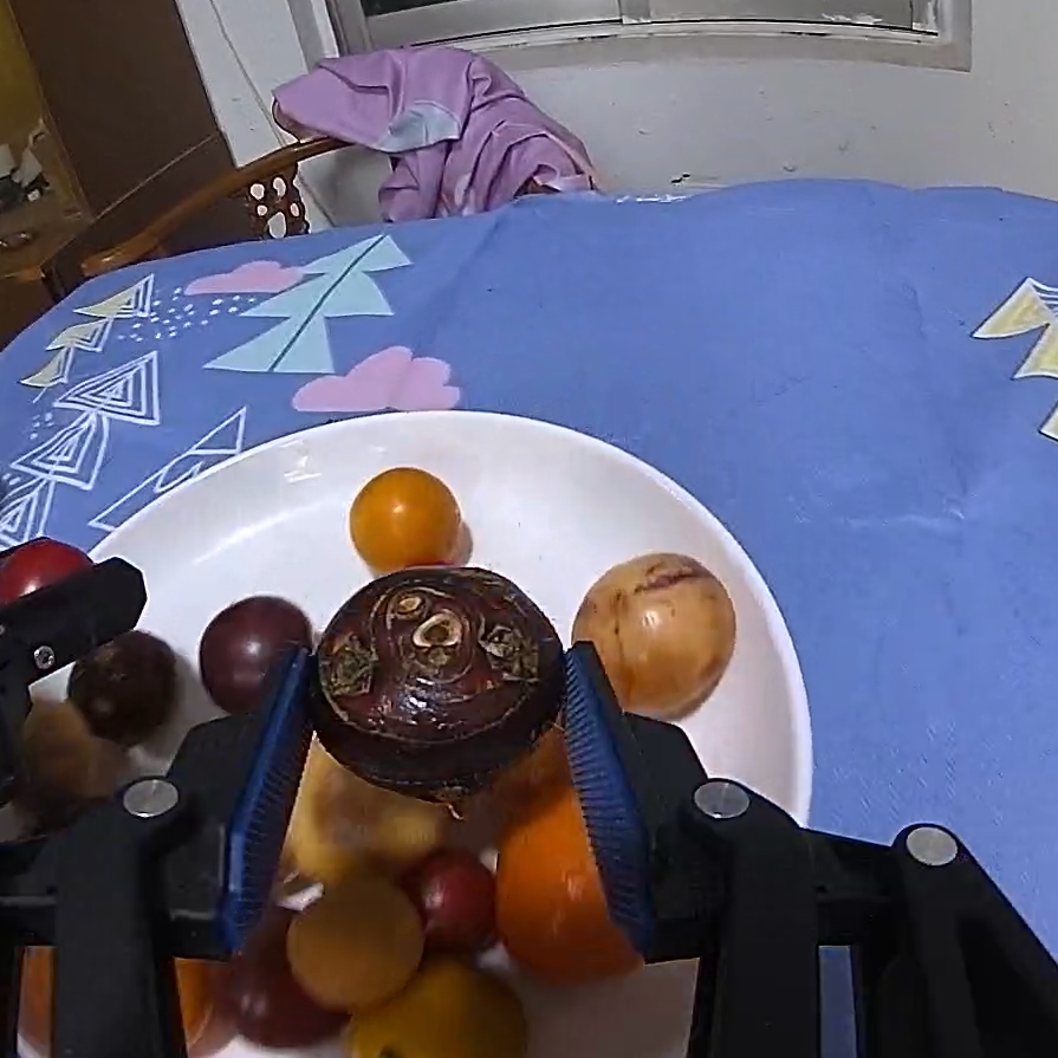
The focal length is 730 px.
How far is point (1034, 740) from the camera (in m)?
0.15
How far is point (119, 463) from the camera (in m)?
0.36
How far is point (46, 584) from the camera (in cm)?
15.9
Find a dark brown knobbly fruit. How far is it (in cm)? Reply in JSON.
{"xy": [436, 692], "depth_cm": 10.8}
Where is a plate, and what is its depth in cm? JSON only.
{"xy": [744, 607], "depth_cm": 18.4}
